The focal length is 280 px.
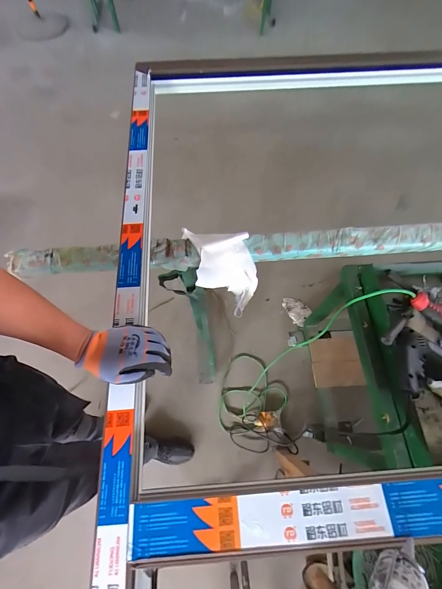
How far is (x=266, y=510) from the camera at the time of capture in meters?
0.405

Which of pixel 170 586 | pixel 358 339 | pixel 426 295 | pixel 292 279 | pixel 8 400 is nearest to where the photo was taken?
pixel 8 400

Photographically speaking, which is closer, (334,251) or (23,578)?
(334,251)

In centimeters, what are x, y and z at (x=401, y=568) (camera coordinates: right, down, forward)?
(19.7, 29.9, 30.1)

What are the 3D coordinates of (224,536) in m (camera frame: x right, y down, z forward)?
(0.004, 0.343, 0.390)

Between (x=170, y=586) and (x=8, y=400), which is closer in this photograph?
(x=8, y=400)

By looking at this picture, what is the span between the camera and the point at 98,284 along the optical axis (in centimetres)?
145.0

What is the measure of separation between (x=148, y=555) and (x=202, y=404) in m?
0.940

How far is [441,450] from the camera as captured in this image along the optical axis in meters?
0.639

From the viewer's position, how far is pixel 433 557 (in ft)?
1.970

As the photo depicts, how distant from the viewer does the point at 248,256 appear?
65.8 centimetres

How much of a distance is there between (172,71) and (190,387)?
4.176ft

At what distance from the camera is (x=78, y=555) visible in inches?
45.06

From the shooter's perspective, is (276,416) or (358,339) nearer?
(358,339)

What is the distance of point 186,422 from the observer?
1.290 meters

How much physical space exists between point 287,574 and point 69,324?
1.299 m

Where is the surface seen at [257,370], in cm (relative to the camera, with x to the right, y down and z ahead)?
(18.1, 37.3, 135.6)

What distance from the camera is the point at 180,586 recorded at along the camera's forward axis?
1029 millimetres

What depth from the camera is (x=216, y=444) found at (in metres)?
1.239

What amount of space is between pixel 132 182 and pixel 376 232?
602mm

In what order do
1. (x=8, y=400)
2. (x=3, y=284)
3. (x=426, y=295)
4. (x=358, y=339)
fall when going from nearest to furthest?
1. (x=3, y=284)
2. (x=8, y=400)
3. (x=426, y=295)
4. (x=358, y=339)

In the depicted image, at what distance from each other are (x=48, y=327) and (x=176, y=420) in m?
1.017

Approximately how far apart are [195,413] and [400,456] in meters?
0.894
